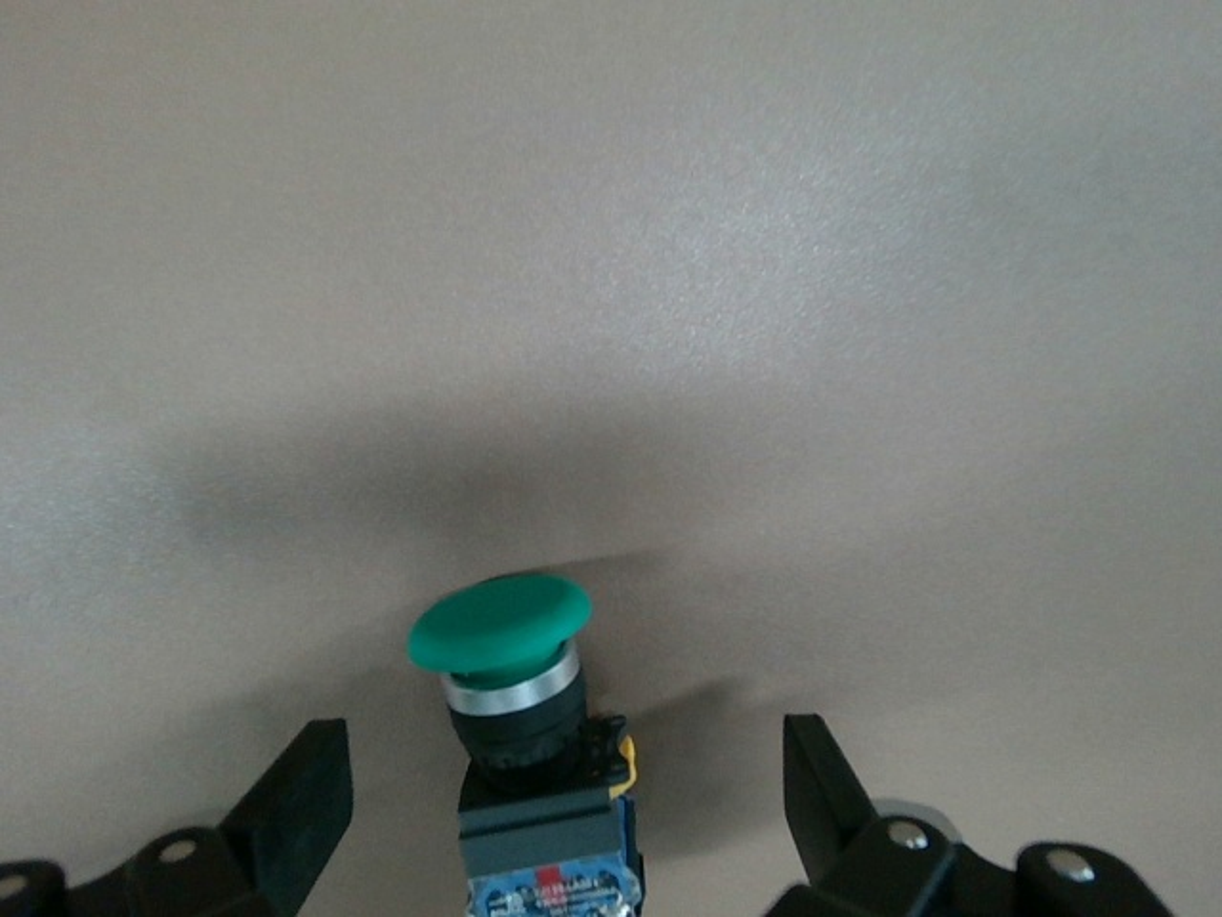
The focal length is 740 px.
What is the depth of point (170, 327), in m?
0.165
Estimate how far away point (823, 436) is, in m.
0.169
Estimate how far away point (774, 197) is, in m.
0.162
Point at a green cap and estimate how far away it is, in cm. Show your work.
Pixel: (499, 631)
Edges: (415, 660), (588, 602)
Apparent size = sqrt((588 - 415)^2 + (660 - 602)^2) = 182 px
True size: about 3.9 cm
Depth = focal length * true size / apparent size = 740 * 3.9 / 182 = 15.9 cm
